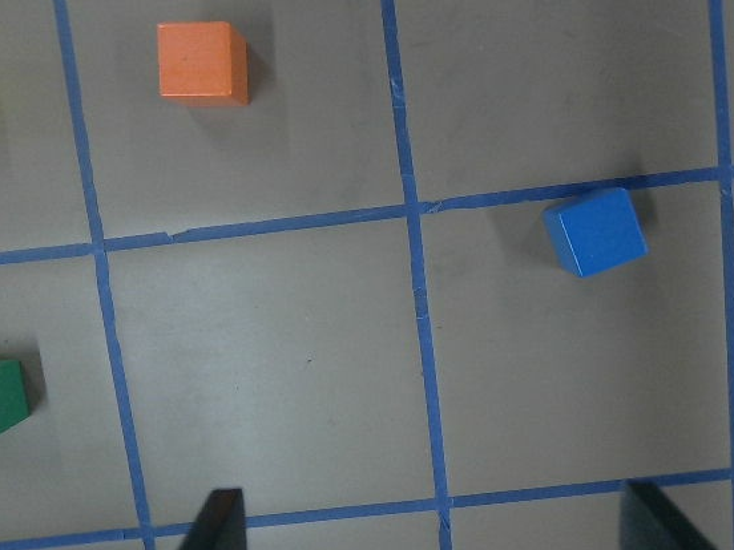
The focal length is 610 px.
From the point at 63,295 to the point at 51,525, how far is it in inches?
7.74

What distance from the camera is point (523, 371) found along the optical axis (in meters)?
0.485

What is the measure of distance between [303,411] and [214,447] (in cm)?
8.0

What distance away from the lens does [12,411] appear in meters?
0.489

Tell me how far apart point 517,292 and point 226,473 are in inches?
10.96

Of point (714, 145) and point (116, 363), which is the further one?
point (116, 363)

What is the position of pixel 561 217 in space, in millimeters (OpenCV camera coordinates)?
(135, -40, 421)

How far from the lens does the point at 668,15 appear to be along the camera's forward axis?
1.460ft

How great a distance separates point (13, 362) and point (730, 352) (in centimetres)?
56.8

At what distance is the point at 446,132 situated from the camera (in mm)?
464

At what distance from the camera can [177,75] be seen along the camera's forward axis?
0.422 metres

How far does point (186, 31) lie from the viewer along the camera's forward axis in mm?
419

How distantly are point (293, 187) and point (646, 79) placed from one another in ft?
0.915

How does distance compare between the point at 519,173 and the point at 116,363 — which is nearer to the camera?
the point at 519,173

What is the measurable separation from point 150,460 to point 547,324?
0.340 m

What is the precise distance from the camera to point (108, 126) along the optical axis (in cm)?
47.7

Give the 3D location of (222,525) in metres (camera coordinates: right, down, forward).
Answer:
(-0.030, 0.052, 0.128)

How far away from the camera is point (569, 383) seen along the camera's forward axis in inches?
19.08

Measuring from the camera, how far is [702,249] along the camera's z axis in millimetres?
465

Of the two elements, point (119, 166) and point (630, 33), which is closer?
point (630, 33)

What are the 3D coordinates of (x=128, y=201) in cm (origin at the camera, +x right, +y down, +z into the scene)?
(-18.5, -5.7, 48.4)
